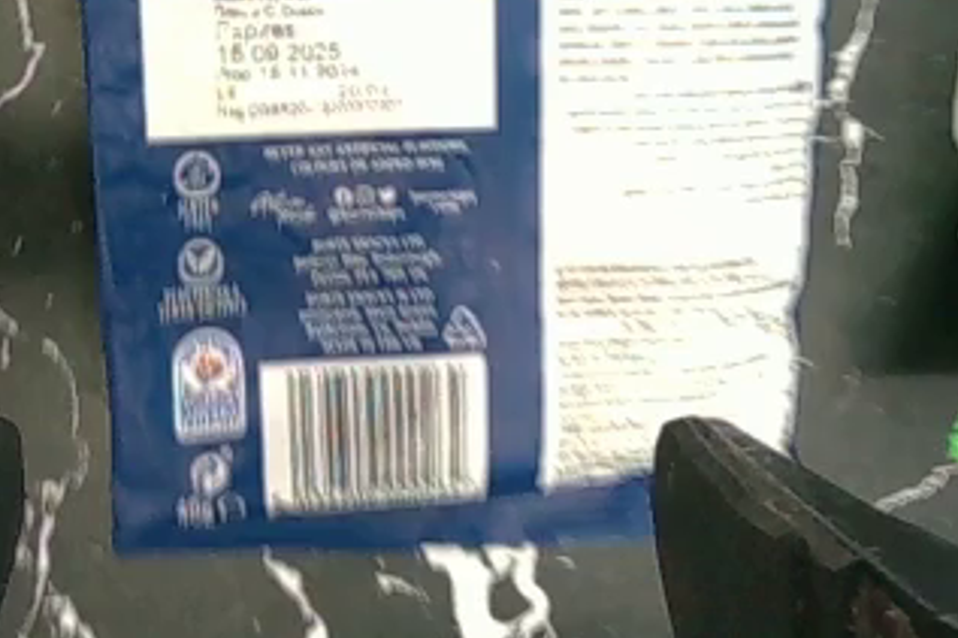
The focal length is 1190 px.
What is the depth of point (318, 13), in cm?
19.8
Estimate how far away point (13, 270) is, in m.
0.213
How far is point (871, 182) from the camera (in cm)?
23.7
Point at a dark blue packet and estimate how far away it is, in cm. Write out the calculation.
Pixel: (312, 22)
Opposite edges: (89, 58), (817, 58)
Apparent size = 817 - 89 = 728 px
Real size ≈ 12.6 cm
Distance from the camera = focal length · real size / apparent size = 1190 · 12.6 / 728 = 20.6 cm
